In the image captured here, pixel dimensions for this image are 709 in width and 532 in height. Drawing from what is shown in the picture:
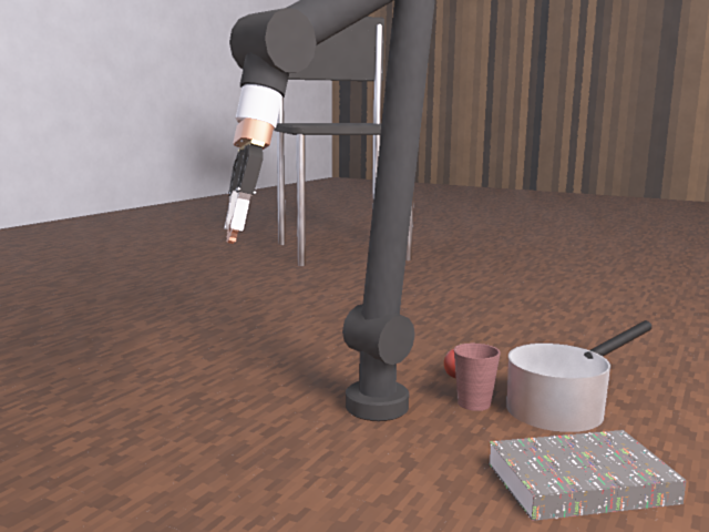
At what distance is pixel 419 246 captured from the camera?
2659mm

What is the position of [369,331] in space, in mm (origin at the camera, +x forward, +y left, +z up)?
(1149, -25, -110)

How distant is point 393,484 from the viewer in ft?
3.201

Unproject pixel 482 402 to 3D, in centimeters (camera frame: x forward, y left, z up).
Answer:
(121.4, -22.5, -24.0)

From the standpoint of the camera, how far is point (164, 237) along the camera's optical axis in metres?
2.784

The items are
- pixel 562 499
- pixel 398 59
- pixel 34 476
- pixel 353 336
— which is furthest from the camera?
pixel 353 336

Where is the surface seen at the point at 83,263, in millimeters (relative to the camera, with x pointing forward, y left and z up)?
(2321, 910, 9)

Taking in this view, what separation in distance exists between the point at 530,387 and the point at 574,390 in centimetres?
7.1

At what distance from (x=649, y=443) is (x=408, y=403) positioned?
1.290 feet

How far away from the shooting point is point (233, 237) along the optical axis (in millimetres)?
956

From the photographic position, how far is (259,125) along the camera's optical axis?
0.933 meters

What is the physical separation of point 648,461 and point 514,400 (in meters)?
0.258

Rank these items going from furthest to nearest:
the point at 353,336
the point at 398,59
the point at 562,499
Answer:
the point at 353,336, the point at 398,59, the point at 562,499

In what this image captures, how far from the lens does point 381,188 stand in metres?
1.132

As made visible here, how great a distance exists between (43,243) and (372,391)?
193.1cm

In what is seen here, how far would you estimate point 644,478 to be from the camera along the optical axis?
0.931m

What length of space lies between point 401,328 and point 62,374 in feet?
2.279

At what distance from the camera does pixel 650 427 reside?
116.2 centimetres

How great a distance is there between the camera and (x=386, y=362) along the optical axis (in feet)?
3.847

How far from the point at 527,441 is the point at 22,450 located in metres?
0.769

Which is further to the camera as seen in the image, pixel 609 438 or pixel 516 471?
pixel 609 438
